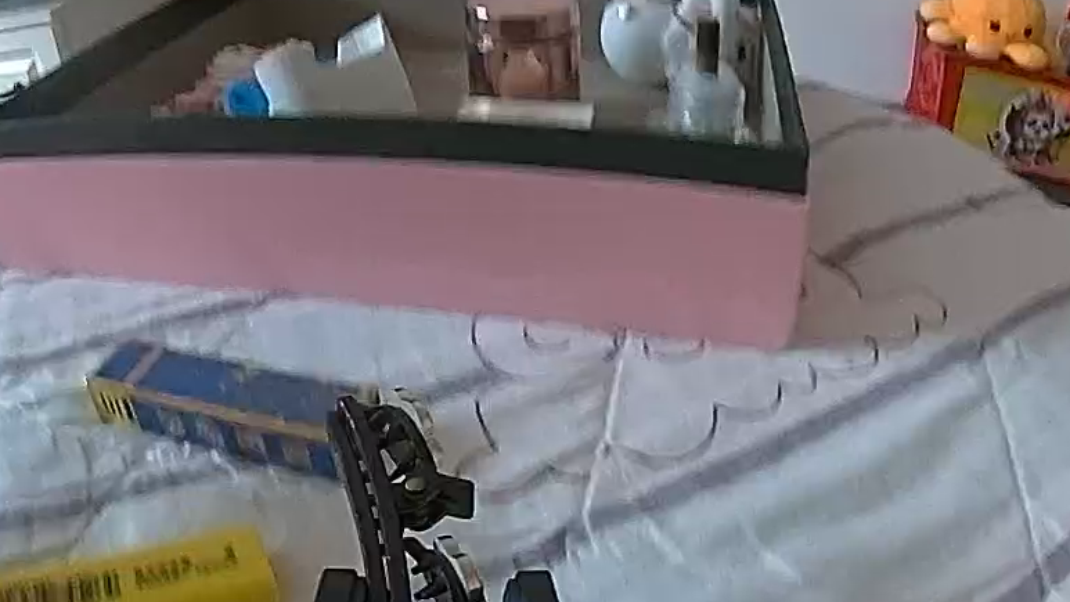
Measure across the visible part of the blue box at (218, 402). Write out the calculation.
Actual span ~ 2.3 cm
Endpoints: (209, 449), (228, 360)
Apparent span = sqrt((228 - 209)**2 + (449 - 360)**2) = 91 px
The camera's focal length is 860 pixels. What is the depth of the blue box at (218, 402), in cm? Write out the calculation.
Distance from the camera = focal length * actual span / apparent span = 860 * 2.3 / 91 = 21.7 cm
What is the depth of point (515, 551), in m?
0.175
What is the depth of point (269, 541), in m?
0.185
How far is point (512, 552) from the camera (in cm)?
17.5
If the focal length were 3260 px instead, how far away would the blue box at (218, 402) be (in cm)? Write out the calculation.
Distance from the camera = focal length * actual span / apparent span = 3260 * 2.3 / 91 = 82.4 cm
